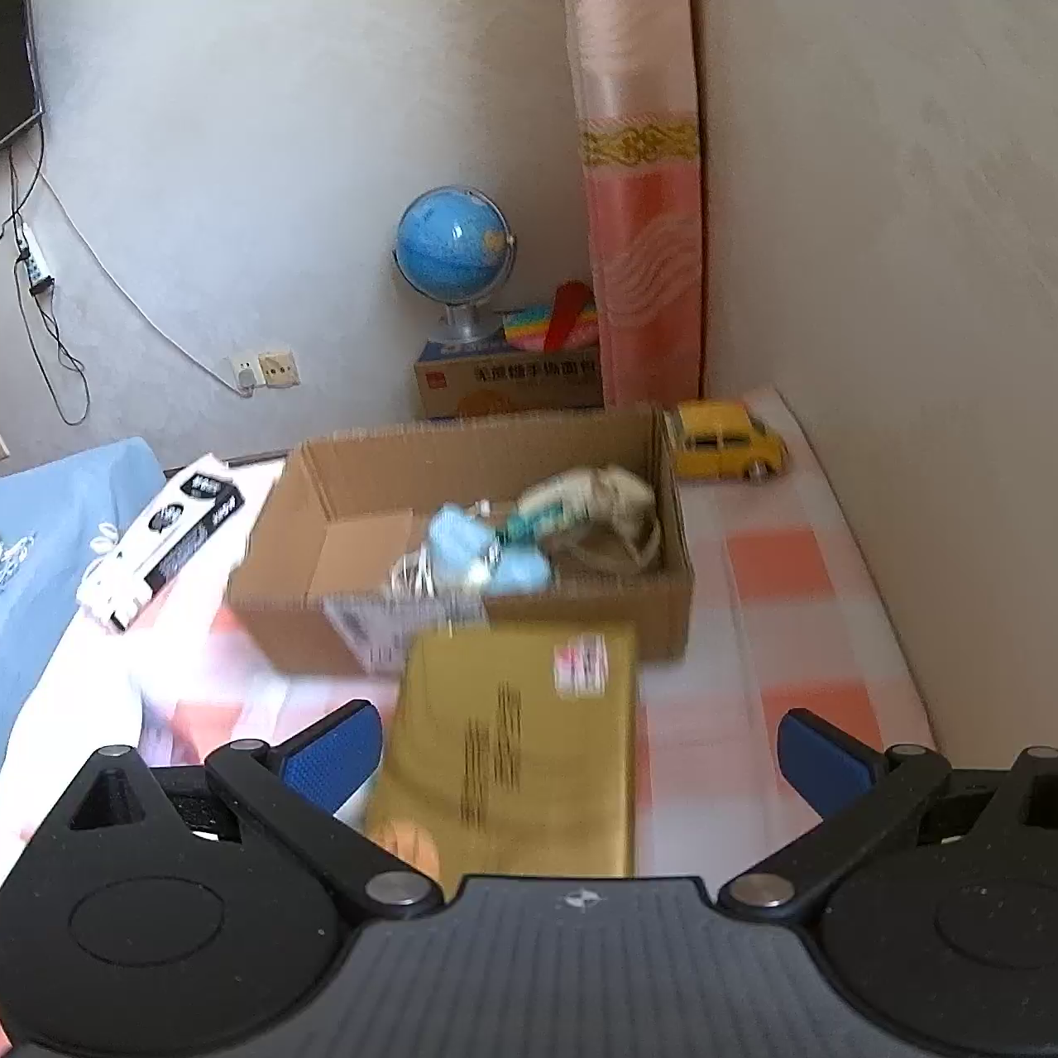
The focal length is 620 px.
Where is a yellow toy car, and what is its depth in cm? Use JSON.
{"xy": [729, 439], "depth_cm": 38.9}
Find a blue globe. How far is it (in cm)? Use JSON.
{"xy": [452, 246], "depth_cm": 89.2}
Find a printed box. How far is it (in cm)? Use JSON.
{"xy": [511, 384], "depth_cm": 102.4}
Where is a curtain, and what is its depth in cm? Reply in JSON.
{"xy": [641, 206], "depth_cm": 66.9}
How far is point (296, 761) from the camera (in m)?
0.095
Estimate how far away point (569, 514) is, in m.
0.300
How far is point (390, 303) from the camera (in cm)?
114.2
